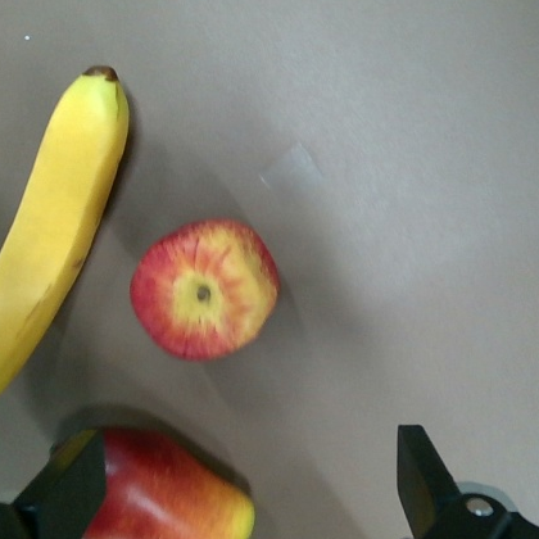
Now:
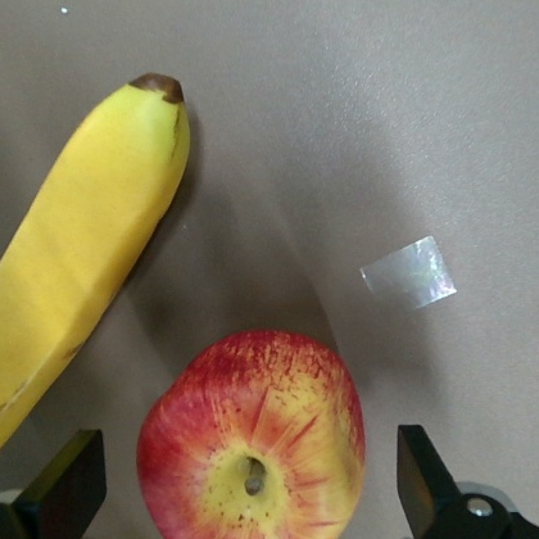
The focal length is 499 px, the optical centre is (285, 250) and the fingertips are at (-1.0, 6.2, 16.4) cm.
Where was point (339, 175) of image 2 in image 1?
[233, 115]
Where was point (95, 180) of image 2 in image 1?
[72, 138]
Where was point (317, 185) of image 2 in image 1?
[220, 124]
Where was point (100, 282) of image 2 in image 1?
[89, 207]
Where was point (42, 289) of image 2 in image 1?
[51, 219]
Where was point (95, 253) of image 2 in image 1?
[81, 187]
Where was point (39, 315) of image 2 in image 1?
[52, 237]
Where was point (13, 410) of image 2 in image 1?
[46, 305]
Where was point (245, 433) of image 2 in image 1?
[190, 263]
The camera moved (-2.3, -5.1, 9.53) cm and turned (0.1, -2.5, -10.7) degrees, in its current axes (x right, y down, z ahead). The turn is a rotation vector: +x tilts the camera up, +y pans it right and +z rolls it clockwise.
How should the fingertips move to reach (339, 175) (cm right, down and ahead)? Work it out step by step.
Same point in image 1: (233, 115)
Lens distortion: small
Without the rotation = (233, 115) rotated by (-0.1, 2.5, 10.7) degrees = (281, 111)
Parallax in y = 111 − 175 = -64 px
Pixels from centre = 111 − 250 = -139 px
Depth = (focal length × move down − pixels from centre × move ahead) / parallax = (499 × (-5.1) − (-139) × 9.53) / (-64) = (-2544.9 − (-1324.67)) / (-64) = -1220.23 / (-64) = 19.1 cm
Right of the camera = (x − centre x) × depth / focal length = (339 − 285) × 19.1 / 499 = 2.1 cm
Down from the camera = (y − centre y) × depth / focal length = (175 − 250) × 19.1 / 499 = -2.9 cm
From the fingertips = (right, down, depth) − fingertips = (2.1, -2.9, 19.1) − (-1.0, 6.2, 16.4) = (3.1, -9.1, 2.7) cm
Would closing now pinch that exact spot? no
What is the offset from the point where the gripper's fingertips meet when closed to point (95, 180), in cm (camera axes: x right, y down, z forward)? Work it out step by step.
Same point in image 1: (72, 138)
Lens distortion: small
Without the rotation = (72, 138) rotated by (-0.1, 2.5, 10.7) degrees = (121, 106)
Parallax in y = 106 − 180 = -74 px
Pixels from centre = 106 − 250 = -144 px
Depth = (focal length × move down − pixels from centre × move ahead) / parallax = (499 × (-5.1) − (-144) × 9.53) / (-74) = (-2544.9 − (-1372.32)) / (-74) = -1172.58 / (-74) = 15.8 cm
Right of the camera = (x − centre x) × depth / focal length = (95 − 285) × 15.8 / 499 = -6.0 cm
Down from the camera = (y − centre y) × depth / focal length = (180 − 250) × 15.8 / 499 = -2.2 cm
From the fingertips = (right, down, depth) − fingertips = (-6.0, -2.2, 15.8) − (-1.0, 6.2, 16.4) = (-5.0, -8.4, -0.6) cm
Would closing now pinch that exact spot? no
